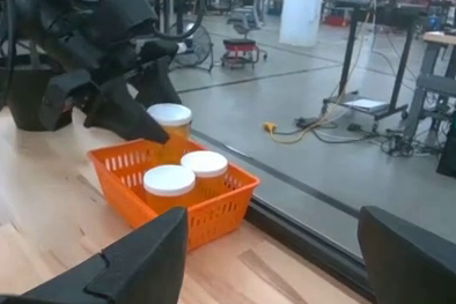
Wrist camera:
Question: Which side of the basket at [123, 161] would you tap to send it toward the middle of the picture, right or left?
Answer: Left

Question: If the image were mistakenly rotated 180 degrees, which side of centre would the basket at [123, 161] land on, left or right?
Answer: Right

